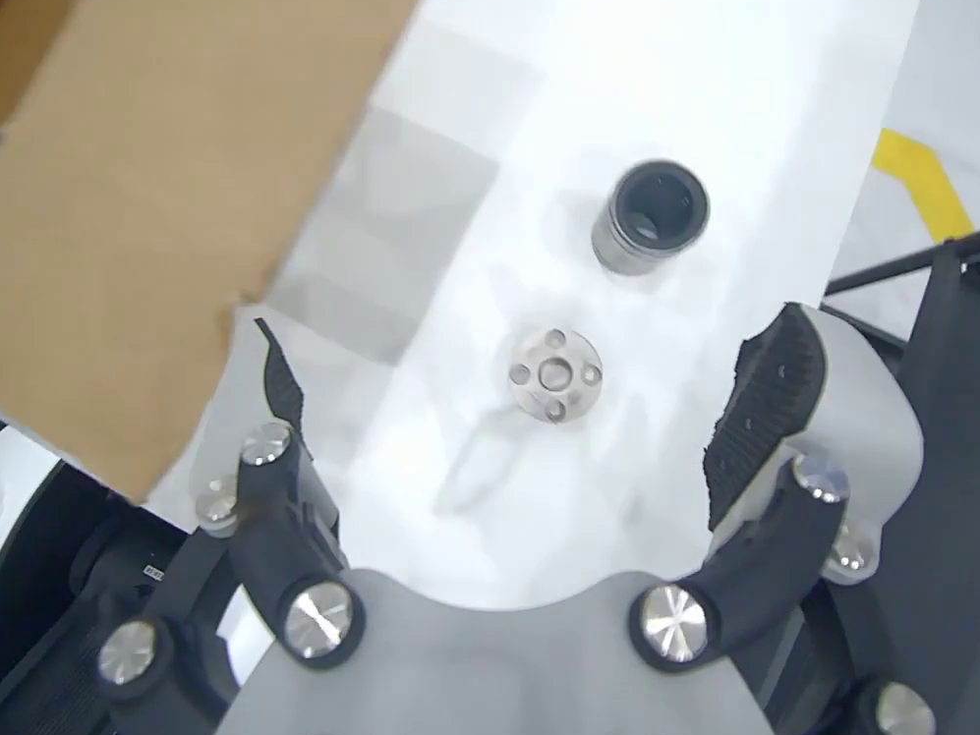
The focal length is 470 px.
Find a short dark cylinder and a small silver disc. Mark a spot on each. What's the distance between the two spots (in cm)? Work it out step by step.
Short dark cylinder: pixel (650, 218), depth ≈ 26.2 cm
Small silver disc: pixel (557, 375), depth ≈ 28.1 cm
Difference in the image plane ≈ 10.4 cm
Depth difference = 28.1 − 26.2 = 1.9 cm
Total distance = √(difference in the image plane² + depth difference²) = √(10.4² + 1.9²) = 10.6 cm
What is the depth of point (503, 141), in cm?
31.6
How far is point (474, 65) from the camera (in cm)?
32.2
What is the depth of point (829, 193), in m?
0.304
